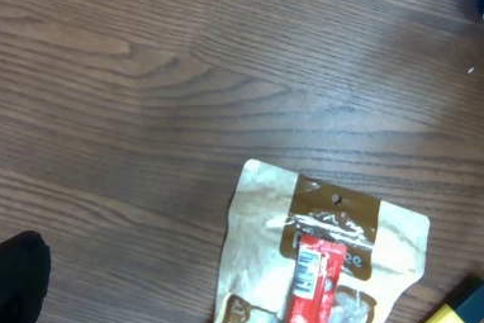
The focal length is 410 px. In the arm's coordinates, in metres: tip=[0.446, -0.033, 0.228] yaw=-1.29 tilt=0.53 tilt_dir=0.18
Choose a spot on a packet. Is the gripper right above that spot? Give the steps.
Packet: at (288, 205)
Spot straight below the gripper: (245, 174)
Error right in the picture ≈ 0.032 m
Error up in the picture ≈ -0.023 m
Picture right, in the arm's axes = (cos(yaw), sin(yaw)) = (cos(-1.29), sin(-1.29)) = (0.277, -0.961)
Picture up, in the arm's axes = (-sin(yaw), cos(yaw)) = (0.961, 0.277)
Move = error right × picture right + error up × picture up = 0.032 × (0.277, -0.961) + (-0.023) × (0.961, 0.277) = (-0.013, -0.037) m
Target = tip + move = (0.446, -0.033) + (-0.013, -0.037) = (0.433, -0.070) m
Distance to move = √((-0.013)² + (-0.037)²) = 0.039 m
Lined up (within 0.02 m)? 0.039 ≥ 0.02, so no
